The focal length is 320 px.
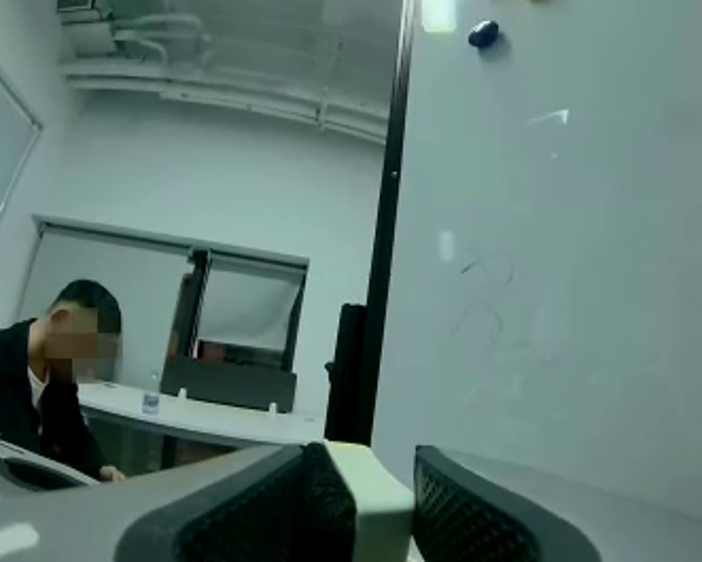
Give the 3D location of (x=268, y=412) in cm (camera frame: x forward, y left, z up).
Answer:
(180.0, 50.0, -78.2)

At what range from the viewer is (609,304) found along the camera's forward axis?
124mm

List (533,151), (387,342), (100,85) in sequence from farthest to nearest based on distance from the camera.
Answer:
(100,85) > (387,342) > (533,151)

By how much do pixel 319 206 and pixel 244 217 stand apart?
1.728 ft

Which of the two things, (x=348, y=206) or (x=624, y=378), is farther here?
(x=348, y=206)

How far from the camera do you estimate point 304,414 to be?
1.927 metres

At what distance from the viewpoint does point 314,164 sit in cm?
231.5

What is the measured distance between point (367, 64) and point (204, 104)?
1313mm

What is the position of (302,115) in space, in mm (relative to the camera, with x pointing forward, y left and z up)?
(2125, 348, 1166)

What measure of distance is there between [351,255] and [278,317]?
0.690m

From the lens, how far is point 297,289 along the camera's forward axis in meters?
2.336

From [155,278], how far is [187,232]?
0.396 m

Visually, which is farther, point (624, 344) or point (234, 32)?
point (234, 32)

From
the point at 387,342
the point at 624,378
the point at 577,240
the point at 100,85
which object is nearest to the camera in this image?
the point at 624,378

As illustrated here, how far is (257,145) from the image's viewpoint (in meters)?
2.260

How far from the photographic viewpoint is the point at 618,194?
0.433ft

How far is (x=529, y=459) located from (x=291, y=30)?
2795mm

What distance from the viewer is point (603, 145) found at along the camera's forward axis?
0.142 m

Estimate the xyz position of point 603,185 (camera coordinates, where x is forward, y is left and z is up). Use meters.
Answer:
(0.139, -0.132, 0.052)

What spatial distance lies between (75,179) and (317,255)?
6.484 ft

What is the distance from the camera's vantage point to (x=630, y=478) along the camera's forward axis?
9.4 centimetres

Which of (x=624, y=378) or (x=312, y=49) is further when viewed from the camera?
(x=312, y=49)

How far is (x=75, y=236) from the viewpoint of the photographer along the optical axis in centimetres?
197.3
